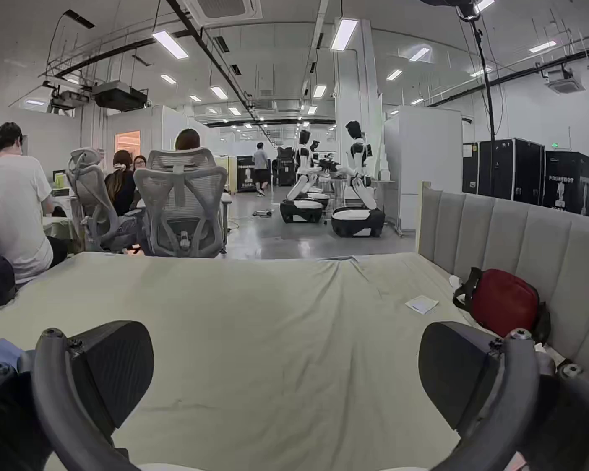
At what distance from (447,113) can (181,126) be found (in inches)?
275.30

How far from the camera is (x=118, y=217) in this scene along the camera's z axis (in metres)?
1.531

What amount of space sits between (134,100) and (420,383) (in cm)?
798.7

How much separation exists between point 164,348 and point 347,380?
0.452 m

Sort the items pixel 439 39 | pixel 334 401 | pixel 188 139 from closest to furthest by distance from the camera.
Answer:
pixel 334 401, pixel 188 139, pixel 439 39

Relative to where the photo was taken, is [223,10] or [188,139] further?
[223,10]

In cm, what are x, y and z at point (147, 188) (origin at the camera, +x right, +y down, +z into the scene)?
(-77.9, -22.7, 108.7)

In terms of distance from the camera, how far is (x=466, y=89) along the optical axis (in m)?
5.465

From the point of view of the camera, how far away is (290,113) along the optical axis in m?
7.328

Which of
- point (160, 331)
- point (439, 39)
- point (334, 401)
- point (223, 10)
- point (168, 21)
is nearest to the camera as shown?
point (334, 401)

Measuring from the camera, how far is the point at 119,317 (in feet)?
2.005

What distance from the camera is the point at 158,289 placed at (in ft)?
2.688

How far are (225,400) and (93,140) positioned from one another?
8.266 metres

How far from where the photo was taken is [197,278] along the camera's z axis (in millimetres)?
934

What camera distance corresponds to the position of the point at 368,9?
381.9cm

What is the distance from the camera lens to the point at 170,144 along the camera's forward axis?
19.941 feet

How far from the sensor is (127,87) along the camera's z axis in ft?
15.184

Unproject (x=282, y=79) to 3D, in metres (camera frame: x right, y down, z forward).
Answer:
(-0.362, -5.147, 6.749)

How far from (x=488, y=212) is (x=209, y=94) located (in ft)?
27.129

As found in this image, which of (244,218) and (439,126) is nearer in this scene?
(439,126)

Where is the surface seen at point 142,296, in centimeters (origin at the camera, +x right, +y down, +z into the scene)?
(-55.7, 24.0, 75.4)

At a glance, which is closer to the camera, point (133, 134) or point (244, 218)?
point (244, 218)

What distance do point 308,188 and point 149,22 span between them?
5.459 metres
